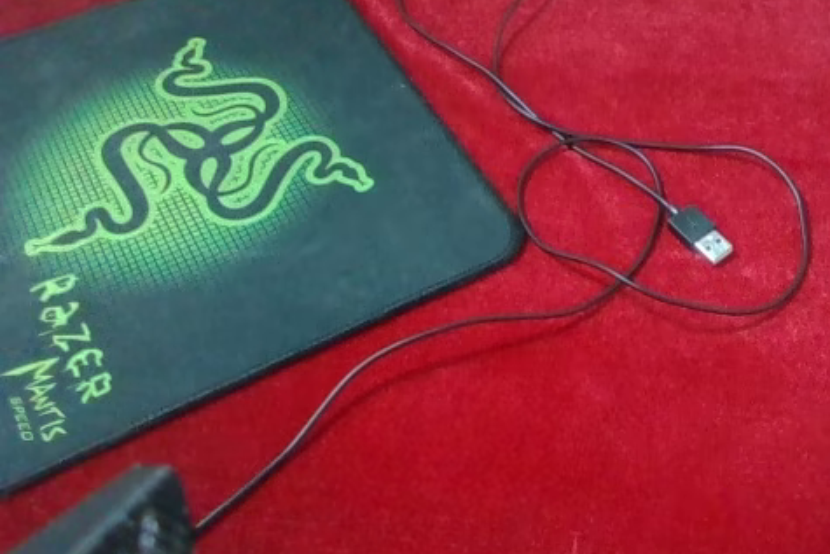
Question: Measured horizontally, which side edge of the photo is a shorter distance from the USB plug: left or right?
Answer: right

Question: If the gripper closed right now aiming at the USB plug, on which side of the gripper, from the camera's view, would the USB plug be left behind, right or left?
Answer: right

